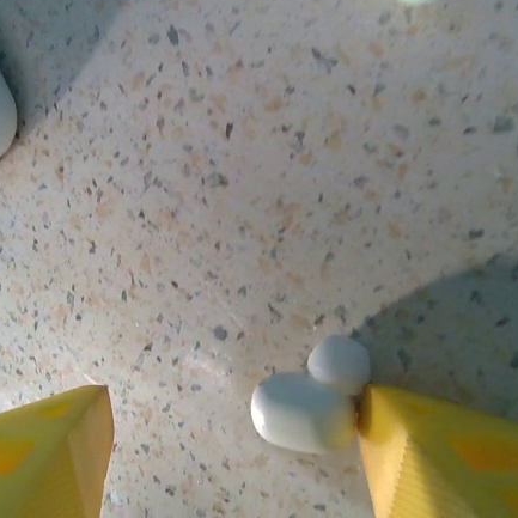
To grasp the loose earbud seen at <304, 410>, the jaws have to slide right.
